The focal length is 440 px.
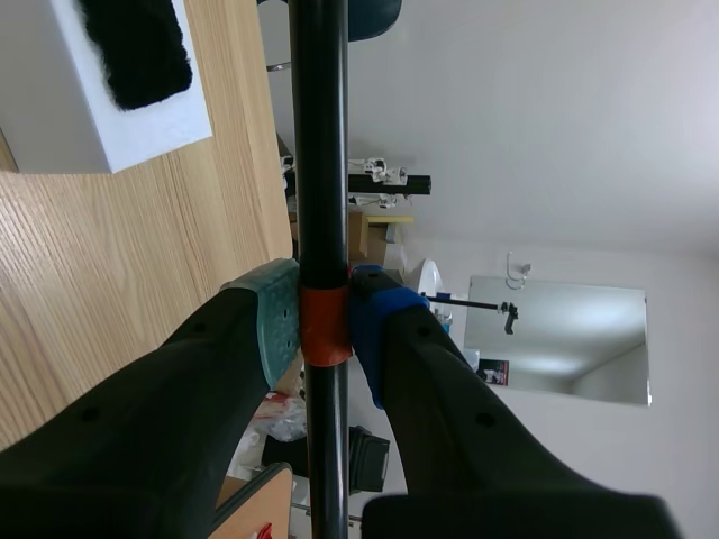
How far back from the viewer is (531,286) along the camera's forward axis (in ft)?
7.92

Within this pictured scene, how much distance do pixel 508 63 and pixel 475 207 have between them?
0.91m

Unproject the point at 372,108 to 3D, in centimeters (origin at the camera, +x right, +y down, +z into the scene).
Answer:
(2.2, -59.8, 165.3)

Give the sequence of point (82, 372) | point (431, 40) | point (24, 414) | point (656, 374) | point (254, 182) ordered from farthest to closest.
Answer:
point (656, 374) > point (431, 40) > point (254, 182) > point (82, 372) > point (24, 414)

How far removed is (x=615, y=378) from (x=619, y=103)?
144.5 cm

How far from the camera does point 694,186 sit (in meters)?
1.72

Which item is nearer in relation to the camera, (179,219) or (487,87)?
(179,219)

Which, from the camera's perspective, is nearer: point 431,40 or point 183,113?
point 183,113

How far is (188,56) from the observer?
0.31 m

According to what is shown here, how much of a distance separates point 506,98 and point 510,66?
0.14 m

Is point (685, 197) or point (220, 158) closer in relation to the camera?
point (220, 158)

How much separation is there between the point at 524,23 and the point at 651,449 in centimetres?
202.4

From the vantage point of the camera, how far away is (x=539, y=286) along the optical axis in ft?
7.88

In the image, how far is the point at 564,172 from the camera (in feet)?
5.89

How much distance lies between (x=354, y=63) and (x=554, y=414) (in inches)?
75.53

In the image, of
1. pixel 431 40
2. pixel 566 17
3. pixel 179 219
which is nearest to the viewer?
pixel 179 219

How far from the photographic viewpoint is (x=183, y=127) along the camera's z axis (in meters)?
0.32

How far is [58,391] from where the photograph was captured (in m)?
0.33

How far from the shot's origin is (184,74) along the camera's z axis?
30.4 centimetres

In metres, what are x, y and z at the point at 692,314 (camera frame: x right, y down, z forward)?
(1.633, 0.240, 2.173)

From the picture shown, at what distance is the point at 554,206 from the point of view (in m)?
2.04

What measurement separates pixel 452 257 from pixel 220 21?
2201mm

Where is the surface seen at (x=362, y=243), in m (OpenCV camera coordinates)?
(-0.022, -0.127, 2.336)
